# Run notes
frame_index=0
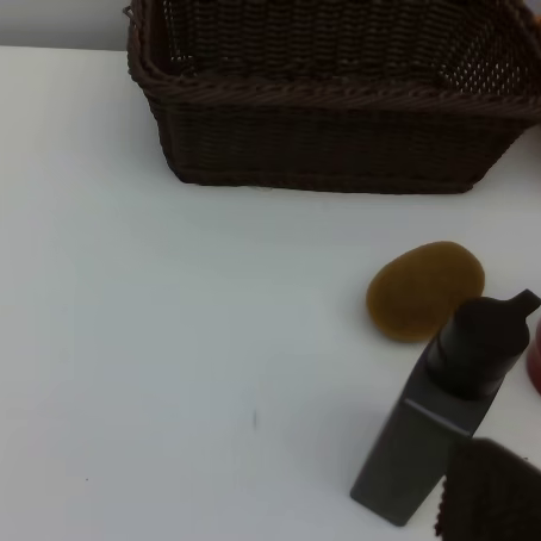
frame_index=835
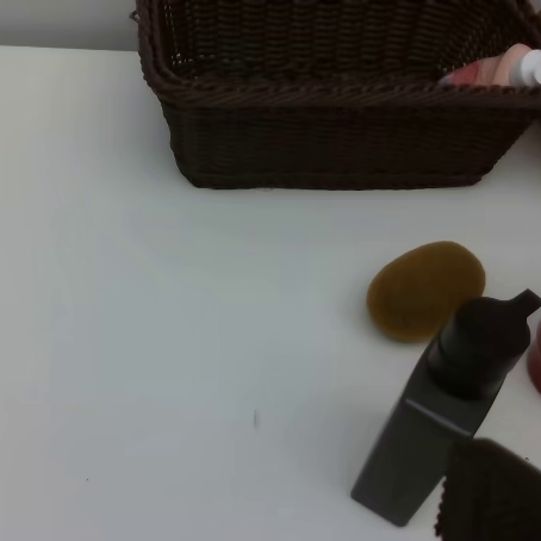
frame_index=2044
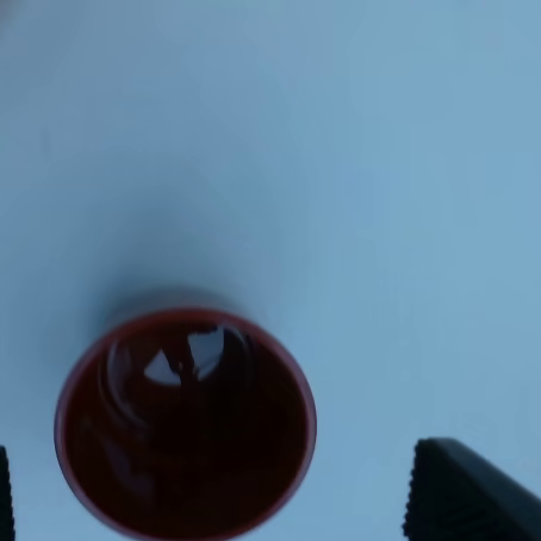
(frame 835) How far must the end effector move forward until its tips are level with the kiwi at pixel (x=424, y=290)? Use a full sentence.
Moving straight along its axis, the tool tip reaches the level of the kiwi at pixel (x=424, y=290) after 34.0 cm.
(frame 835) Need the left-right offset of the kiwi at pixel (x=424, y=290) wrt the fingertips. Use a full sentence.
With respect to the gripper tips, the lateral displacement of the kiwi at pixel (x=424, y=290) is 15.7 cm to the right.
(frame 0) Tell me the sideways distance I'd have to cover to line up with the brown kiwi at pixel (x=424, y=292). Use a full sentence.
The lateral offset of the brown kiwi at pixel (x=424, y=292) from the gripper fingertips is 15.7 cm to the right.
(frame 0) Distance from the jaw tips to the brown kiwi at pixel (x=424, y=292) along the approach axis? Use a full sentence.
The approach depth from the fingertips to the brown kiwi at pixel (x=424, y=292) is about 34.0 cm.
